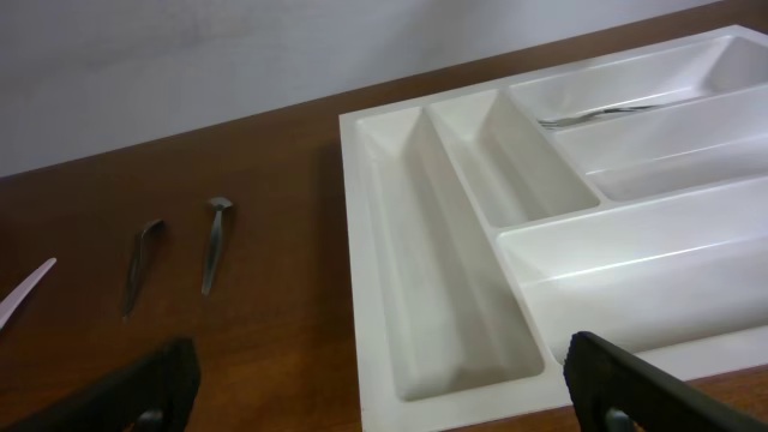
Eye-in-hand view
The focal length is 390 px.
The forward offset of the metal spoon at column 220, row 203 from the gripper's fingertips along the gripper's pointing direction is 31.7 cm.
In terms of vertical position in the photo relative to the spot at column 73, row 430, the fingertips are further up.
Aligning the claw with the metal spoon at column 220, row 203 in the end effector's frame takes 18.2 cm left and 10.2 cm down.
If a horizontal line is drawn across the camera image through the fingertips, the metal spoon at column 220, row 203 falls above it.
